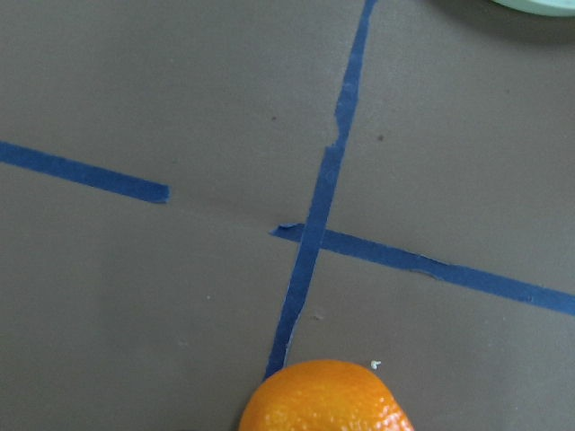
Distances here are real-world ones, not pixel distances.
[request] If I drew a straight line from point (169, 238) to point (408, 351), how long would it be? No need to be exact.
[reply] 5 inches
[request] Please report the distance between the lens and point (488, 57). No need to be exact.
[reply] 9 inches
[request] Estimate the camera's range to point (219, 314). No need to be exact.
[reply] 8 inches
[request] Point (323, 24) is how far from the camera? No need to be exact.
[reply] 8 inches
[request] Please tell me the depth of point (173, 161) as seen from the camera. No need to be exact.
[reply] 8 inches
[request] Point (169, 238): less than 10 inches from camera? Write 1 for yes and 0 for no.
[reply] 1
